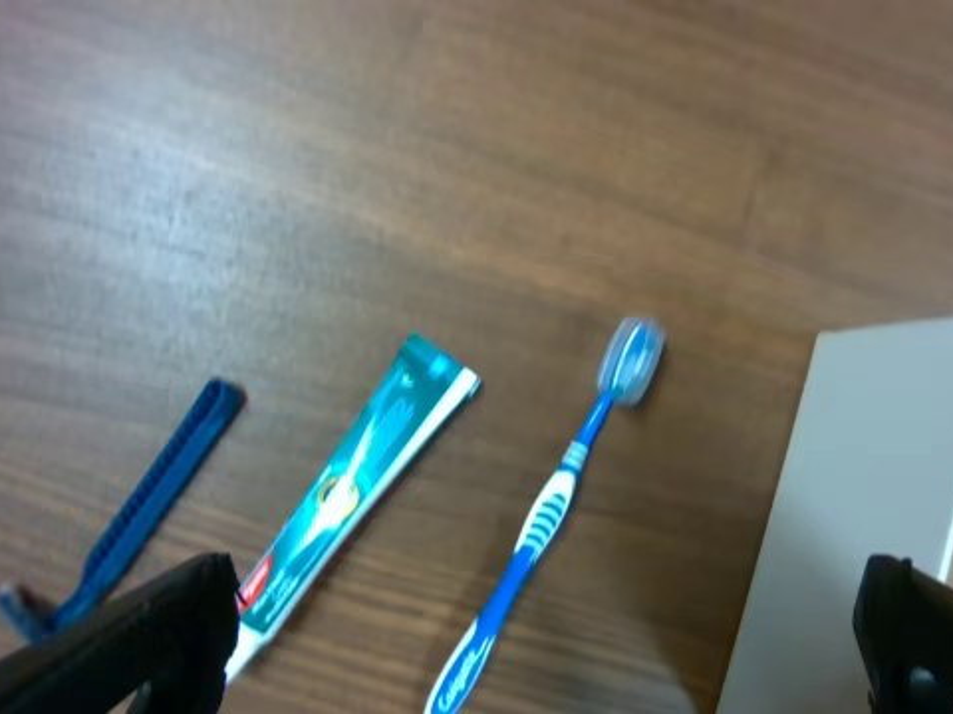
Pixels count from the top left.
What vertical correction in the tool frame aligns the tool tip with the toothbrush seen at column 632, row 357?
down 42 millimeters
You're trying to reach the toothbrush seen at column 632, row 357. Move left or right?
right
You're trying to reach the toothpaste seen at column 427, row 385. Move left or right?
left
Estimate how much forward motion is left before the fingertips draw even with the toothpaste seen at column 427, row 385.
155 millimeters
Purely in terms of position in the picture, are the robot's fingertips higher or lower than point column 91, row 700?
higher
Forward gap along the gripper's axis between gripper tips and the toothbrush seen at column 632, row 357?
163 millimeters
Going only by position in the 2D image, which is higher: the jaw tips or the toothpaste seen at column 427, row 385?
the toothpaste seen at column 427, row 385
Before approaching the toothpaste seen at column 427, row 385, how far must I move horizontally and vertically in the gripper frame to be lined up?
left 48 millimeters, down 51 millimeters
